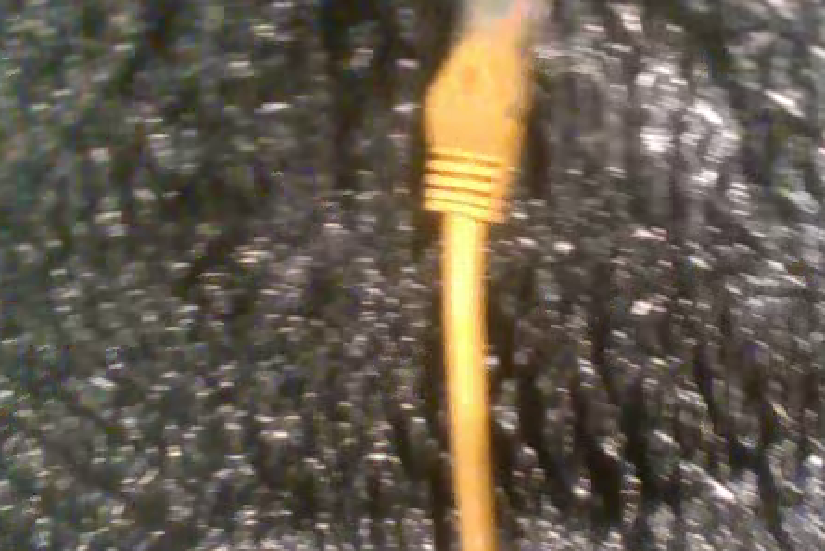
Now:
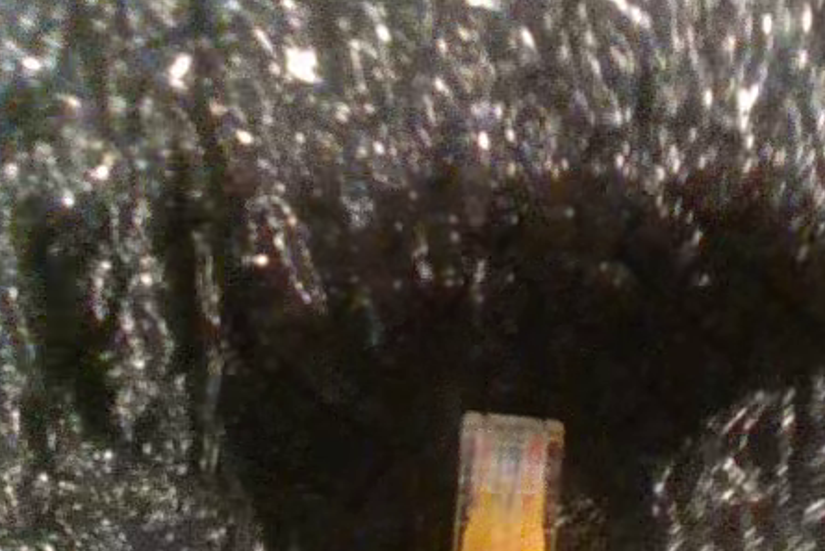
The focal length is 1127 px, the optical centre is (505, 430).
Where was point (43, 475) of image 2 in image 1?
out of view
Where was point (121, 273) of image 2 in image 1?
out of view
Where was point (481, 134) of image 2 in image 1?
out of view
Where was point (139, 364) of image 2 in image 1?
out of view
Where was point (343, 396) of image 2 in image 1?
out of view
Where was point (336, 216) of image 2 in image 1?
out of view
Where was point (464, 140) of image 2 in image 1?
out of view
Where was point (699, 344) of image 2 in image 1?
out of view
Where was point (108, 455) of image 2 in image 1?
out of view
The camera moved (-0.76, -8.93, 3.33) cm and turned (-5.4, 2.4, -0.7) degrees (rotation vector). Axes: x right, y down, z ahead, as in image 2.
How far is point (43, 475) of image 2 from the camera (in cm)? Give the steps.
In image 1: out of view, so can't triangulate
Depth by eye ≈ 13.1 cm
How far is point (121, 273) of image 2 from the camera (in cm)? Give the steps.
In image 1: out of view, so can't triangulate
Depth by eye ≈ 12.2 cm
